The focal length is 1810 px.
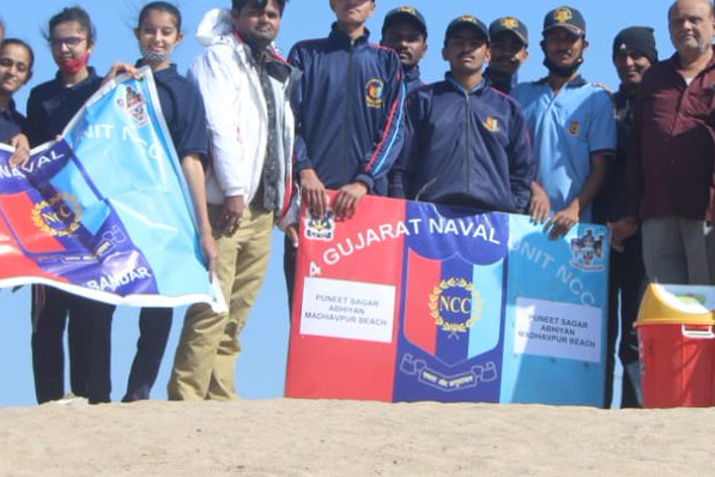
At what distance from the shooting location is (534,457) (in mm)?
7844

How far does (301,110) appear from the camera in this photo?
33.0 ft

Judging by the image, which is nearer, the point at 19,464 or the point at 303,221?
the point at 19,464

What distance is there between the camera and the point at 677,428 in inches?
327

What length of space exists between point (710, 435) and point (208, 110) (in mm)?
3216

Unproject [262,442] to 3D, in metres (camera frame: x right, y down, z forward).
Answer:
(-0.42, 0.91, 8.14)

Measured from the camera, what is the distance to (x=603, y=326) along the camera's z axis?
10.5 m

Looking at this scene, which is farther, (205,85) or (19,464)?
(205,85)

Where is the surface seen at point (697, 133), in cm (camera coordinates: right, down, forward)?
(187, -57, 985)

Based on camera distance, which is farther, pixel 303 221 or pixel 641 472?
pixel 303 221

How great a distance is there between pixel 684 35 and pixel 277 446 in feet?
11.8

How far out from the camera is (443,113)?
10.2m

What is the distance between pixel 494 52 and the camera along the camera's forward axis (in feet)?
35.3

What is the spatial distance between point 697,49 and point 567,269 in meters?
1.47

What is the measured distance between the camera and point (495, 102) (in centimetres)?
1023

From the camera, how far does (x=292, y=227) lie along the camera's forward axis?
33.3ft

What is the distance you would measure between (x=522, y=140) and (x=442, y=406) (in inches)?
73.5

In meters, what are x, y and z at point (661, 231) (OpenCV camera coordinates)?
(1.69, -0.04, 9.99)

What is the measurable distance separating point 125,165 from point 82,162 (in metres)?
0.22

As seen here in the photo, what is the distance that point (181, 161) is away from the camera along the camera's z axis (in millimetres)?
9609

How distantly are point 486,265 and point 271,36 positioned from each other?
1815mm
